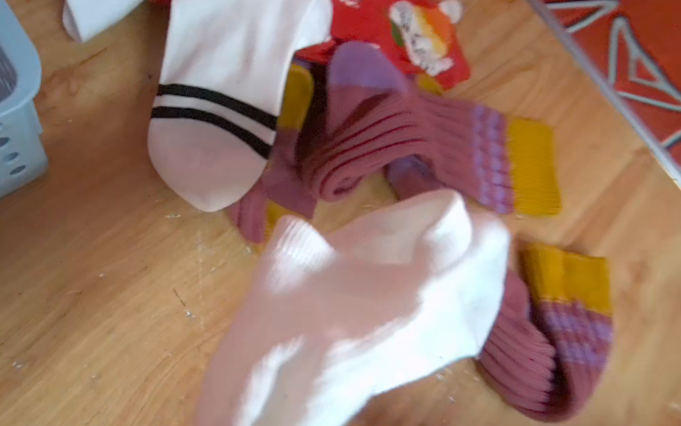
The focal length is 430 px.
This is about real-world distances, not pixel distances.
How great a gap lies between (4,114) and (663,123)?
1.871 feet

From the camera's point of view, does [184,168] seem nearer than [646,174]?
Yes

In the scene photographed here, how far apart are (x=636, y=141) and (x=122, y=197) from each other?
423 millimetres

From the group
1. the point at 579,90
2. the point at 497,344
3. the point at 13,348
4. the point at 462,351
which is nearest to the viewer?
the point at 462,351

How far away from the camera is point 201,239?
24.4cm

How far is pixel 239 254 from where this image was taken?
0.251m

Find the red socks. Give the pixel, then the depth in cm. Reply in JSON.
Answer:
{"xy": [362, 13], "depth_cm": 29.5}

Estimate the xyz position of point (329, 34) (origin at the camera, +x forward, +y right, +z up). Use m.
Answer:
(0.266, -0.009, 0.097)

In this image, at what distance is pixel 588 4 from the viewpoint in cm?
49.0

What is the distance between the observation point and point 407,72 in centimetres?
31.8

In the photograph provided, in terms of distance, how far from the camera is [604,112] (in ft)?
1.393

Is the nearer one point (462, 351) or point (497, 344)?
point (462, 351)

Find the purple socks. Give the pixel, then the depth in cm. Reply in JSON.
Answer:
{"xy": [402, 141], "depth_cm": 25.0}

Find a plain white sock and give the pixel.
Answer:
[355, 308]

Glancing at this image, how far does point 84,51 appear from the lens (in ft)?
0.803

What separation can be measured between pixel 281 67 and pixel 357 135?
0.184 ft

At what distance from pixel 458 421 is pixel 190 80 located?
249 mm

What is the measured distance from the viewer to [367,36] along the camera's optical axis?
299 millimetres

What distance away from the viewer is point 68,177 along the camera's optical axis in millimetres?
221

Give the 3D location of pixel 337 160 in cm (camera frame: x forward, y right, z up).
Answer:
(23.8, -0.4, 2.6)
